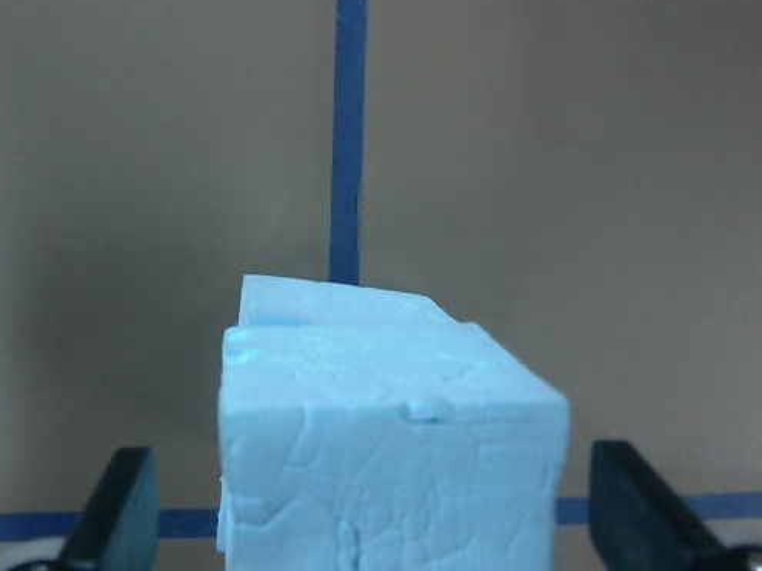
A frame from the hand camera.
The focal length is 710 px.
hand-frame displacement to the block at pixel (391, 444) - 2 mm to the right, 20 mm up, 34 mm back
